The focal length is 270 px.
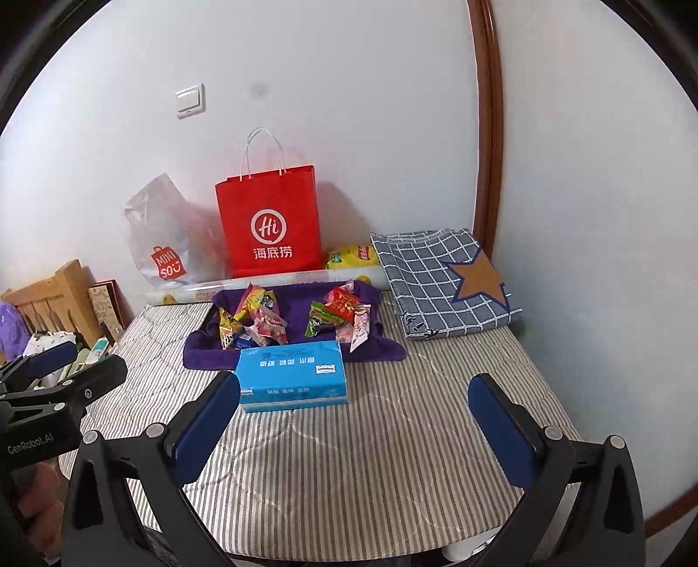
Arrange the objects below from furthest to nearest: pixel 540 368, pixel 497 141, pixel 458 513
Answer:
pixel 497 141
pixel 540 368
pixel 458 513

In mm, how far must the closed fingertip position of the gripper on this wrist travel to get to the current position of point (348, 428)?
246

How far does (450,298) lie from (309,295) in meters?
0.304

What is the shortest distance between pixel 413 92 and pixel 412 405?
707 millimetres

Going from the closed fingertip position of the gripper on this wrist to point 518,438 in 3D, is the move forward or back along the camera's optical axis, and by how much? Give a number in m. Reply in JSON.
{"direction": "back", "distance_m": 0.063}

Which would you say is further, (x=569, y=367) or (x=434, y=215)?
(x=434, y=215)

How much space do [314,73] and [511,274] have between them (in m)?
0.731

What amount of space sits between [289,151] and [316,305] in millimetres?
419

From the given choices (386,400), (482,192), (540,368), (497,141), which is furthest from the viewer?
(482,192)

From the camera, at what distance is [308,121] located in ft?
1.832

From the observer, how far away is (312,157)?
23.95 inches

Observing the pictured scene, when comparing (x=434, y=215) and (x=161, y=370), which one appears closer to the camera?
(x=161, y=370)

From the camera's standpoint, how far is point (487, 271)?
562 mm

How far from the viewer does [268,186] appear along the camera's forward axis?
1.711ft

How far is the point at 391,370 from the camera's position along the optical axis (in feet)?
1.375

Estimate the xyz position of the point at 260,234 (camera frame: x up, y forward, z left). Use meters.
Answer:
(0.144, 0.584, 0.217)

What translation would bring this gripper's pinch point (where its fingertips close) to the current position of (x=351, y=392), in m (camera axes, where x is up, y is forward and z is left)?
(-0.107, 0.257, 0.006)

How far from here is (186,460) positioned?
6.1cm

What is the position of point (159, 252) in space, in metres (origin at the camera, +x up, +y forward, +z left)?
(0.110, 0.533, 0.485)

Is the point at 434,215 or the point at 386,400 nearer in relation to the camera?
the point at 386,400

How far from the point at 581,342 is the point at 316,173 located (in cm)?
72.4

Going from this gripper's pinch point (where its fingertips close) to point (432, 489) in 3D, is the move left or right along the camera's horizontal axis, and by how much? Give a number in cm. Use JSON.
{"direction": "right", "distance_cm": 9.1}

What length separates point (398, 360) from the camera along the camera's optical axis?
436 millimetres

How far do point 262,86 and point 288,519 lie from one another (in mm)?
839

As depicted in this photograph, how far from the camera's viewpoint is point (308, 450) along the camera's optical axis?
11.86 inches

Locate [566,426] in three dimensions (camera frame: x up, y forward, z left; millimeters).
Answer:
(-201, 282, -329)

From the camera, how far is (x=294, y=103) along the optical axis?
526mm
